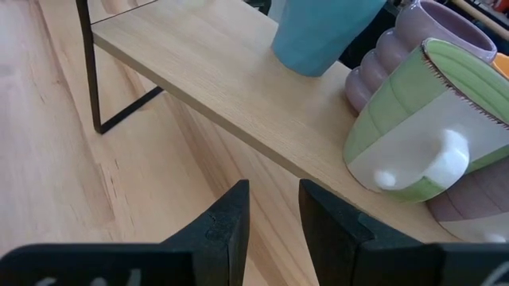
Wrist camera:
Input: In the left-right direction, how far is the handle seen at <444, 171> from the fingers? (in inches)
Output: Right 3.5 in
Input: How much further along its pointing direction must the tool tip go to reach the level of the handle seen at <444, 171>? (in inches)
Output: 1.0 in
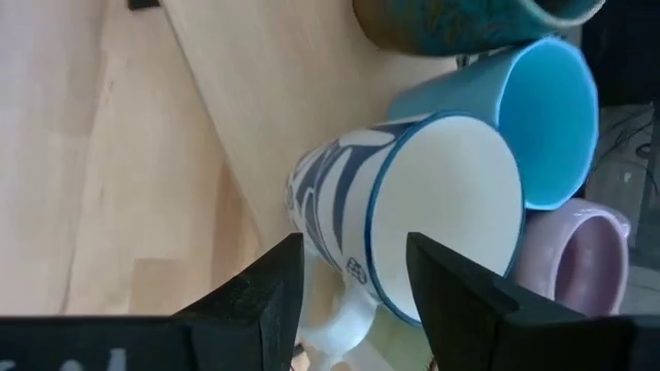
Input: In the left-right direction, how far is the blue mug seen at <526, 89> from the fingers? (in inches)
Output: Right 4.2 in
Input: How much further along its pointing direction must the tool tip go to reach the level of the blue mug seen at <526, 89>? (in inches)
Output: 4.3 in
